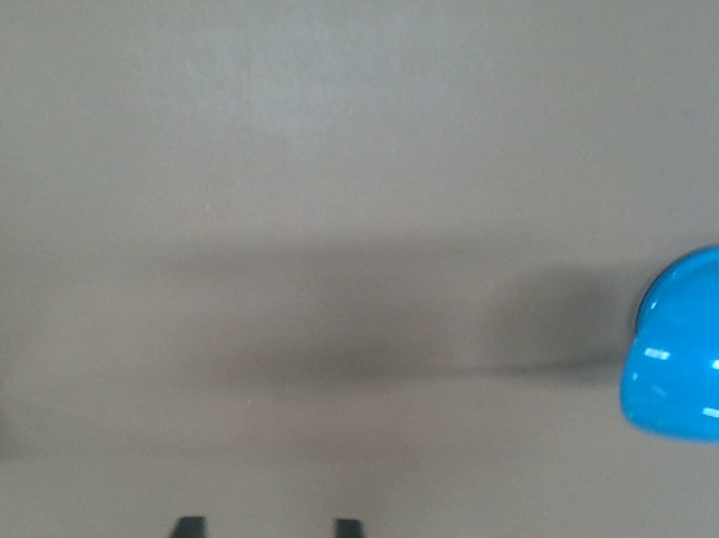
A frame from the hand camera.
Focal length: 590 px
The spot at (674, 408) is 22.6 cm above the table.
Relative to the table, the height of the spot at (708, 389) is 23.5 cm.
